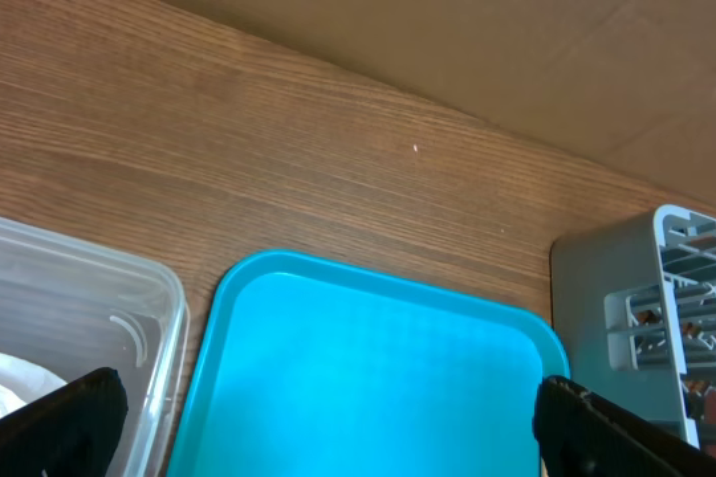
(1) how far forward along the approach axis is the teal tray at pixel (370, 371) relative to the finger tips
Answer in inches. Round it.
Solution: 7 inches
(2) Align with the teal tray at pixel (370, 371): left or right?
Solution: right
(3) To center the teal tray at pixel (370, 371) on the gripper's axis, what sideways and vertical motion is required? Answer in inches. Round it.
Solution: right: 1 inch; down: 6 inches
